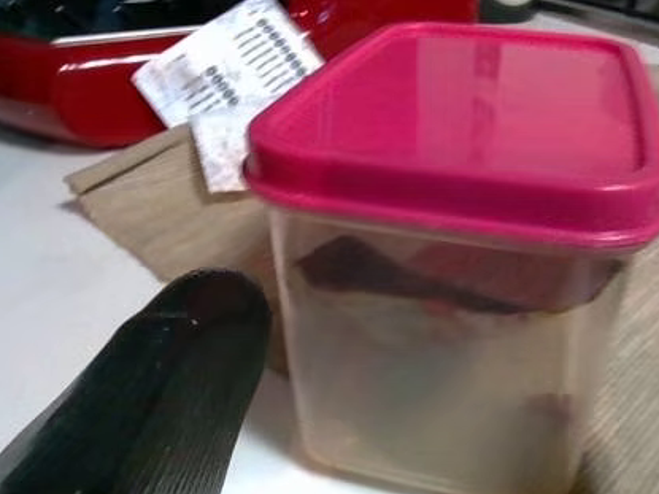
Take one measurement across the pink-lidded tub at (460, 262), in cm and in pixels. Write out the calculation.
Real size: about 5.4 cm
Opposite edges: (274, 245), (625, 278)
Size in pixels = sqrt((625 - 274)^2 + (278 - 245)^2) = 353 px
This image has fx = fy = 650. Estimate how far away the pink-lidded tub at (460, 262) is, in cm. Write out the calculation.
Depth = focal length * real size / size in pixels = 650 * 5.4 / 353 = 9.9 cm
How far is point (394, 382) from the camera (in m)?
0.110
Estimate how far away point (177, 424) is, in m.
0.067
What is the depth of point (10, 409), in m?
0.145
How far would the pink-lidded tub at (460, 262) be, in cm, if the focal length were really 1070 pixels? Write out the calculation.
Depth = focal length * real size / size in pixels = 1070 * 5.4 / 353 = 16.4 cm
